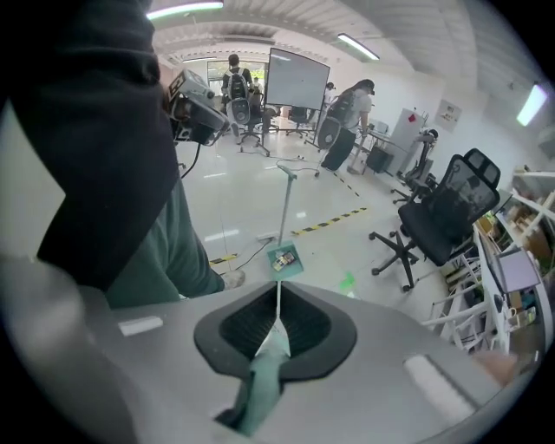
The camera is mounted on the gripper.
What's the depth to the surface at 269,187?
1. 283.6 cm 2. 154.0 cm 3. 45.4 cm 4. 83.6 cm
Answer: 2
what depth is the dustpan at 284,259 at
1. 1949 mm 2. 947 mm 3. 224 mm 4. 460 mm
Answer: 2
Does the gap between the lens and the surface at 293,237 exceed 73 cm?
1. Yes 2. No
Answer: 1
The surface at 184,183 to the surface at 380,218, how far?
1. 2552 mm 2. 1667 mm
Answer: 1
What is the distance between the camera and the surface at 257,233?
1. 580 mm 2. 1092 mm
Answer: 2
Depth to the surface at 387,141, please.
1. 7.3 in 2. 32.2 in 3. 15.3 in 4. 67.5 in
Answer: 4
